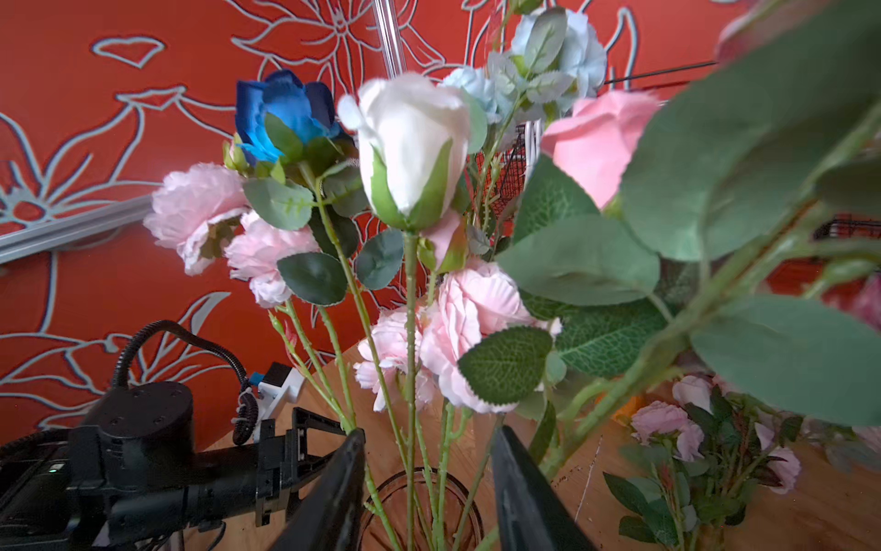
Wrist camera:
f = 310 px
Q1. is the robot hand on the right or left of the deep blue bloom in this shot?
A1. Right.

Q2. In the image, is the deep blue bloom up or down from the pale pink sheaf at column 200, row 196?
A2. Up.

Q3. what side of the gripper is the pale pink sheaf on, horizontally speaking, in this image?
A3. Left.

